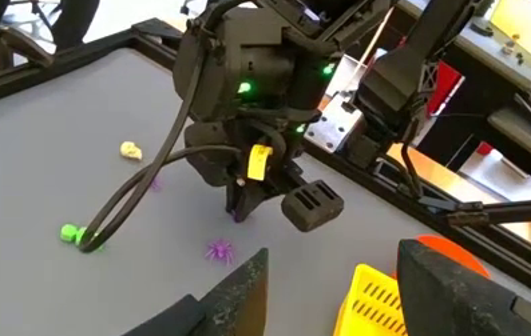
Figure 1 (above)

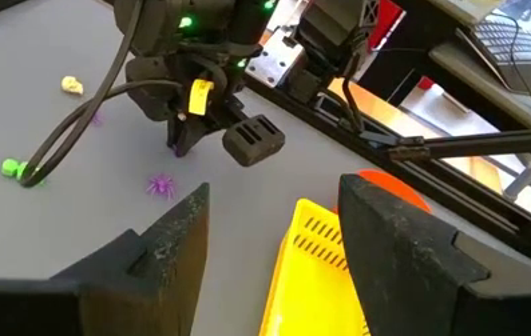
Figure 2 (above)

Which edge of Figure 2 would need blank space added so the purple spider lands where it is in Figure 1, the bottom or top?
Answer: Top
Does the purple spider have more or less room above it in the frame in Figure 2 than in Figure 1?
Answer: Less
